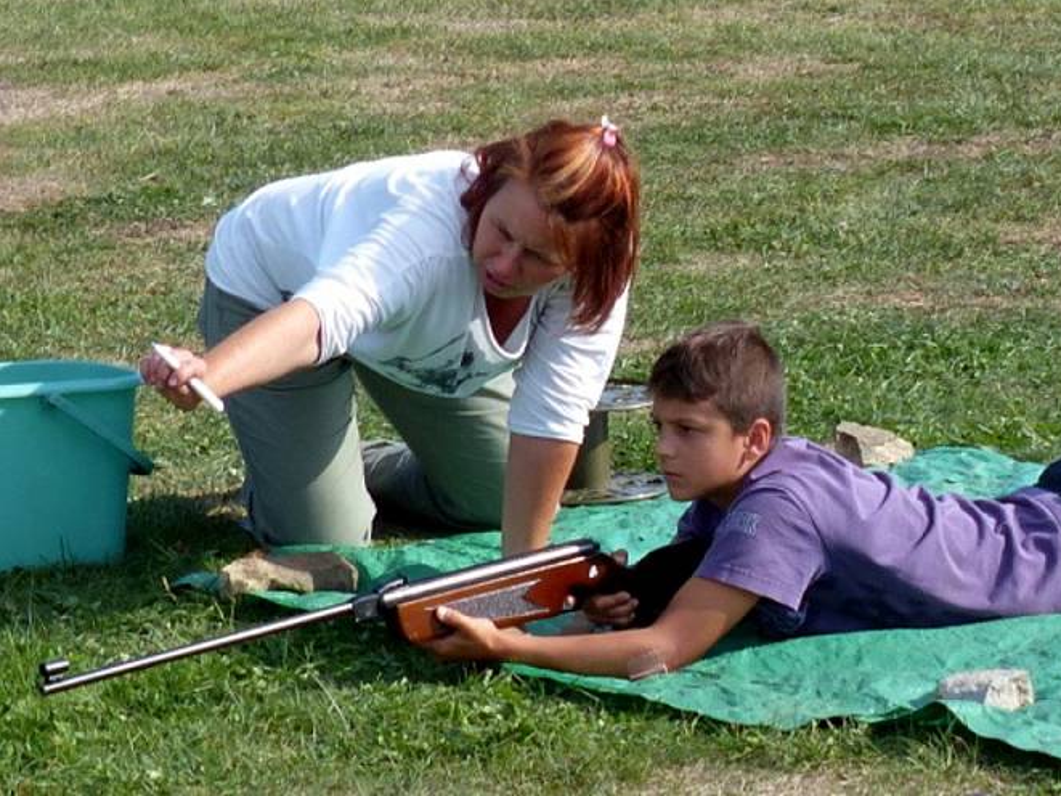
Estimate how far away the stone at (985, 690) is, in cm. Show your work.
Endpoints: (937, 690), (1034, 690)
Real size ≈ 17.7 cm
Size in the image = 1034 − 937 = 97 px
Focal length ≈ 3660 px
Depth = focal length × real size / size in the image = 3660 × 17.7 / 97 = 667.9 cm
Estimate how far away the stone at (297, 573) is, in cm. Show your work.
Endpoints: (219, 574), (357, 569)
Real size ≈ 30.1 cm
Size in the image = √((357 − 219)² + (574 − 569)²) = 138 px
Depth = focal length × real size / size in the image = 3660 × 30.1 / 138 = 798.3 cm
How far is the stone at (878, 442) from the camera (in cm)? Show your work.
Endpoints: (833, 436), (913, 455)
Real size ≈ 20.9 cm
Size in the image = √((913 − 833)² + (455 − 436)²) = 82 px
Depth = focal length × real size / size in the image = 3660 × 20.9 / 82 = 932.9 cm
